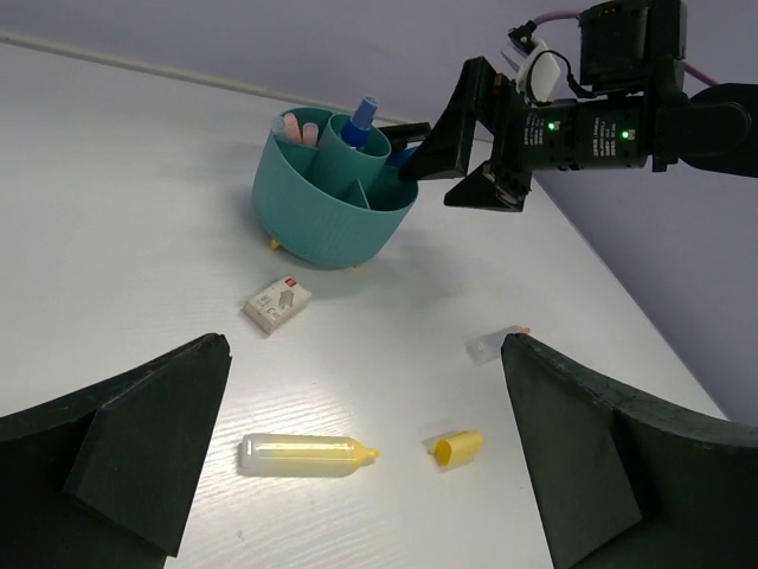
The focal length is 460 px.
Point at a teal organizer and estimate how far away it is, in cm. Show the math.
Position in the image: (329, 200)
Endpoints: (265, 145), (393, 230)
Apparent span = √((393 - 265)² + (230 - 145)²) = 154 px
Physical span ≈ 13.6 cm
Distance from the camera = focal length × physical span / apparent span = 460 × 13.6 / 154 = 40.6 cm
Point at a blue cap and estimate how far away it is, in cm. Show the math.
Position in the image: (357, 129)
Endpoints: (349, 144), (372, 99)
Apparent span = √((372 - 349)² + (144 - 99)²) = 51 px
Physical span ≈ 4.5 cm
Distance from the camera = focal length × physical span / apparent span = 460 × 4.5 / 51 = 40.6 cm
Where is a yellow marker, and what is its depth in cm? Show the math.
Position in the image: (267, 455)
Endpoints: (240, 454), (377, 456)
Apparent span = √((377 - 240)² + (456 - 454)²) = 137 px
Physical span ≈ 10.0 cm
Distance from the camera = focal length × physical span / apparent span = 460 × 10.0 / 137 = 33.6 cm
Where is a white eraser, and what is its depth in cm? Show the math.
Position in the image: (272, 307)
Endpoints: (254, 320), (300, 286)
Apparent span = √((300 - 254)² + (320 - 286)²) = 57 px
Physical span ≈ 5.1 cm
Distance from the camera = focal length × physical span / apparent span = 460 × 5.1 / 57 = 41.2 cm
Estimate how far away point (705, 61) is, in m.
0.706
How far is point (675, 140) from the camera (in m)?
0.321
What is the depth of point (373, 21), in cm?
64.2
